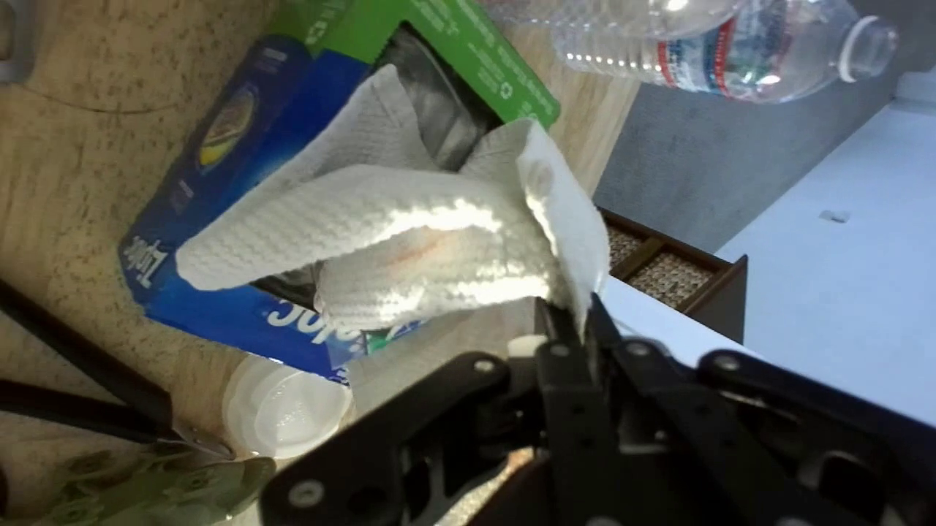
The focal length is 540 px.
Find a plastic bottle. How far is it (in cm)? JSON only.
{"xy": [794, 44], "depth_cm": 26.4}
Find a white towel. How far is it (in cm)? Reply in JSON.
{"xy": [436, 242], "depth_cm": 16.4}
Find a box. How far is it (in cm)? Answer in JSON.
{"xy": [333, 39], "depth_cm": 21.6}
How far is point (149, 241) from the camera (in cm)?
24.1
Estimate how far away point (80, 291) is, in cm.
26.8
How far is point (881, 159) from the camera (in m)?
2.82
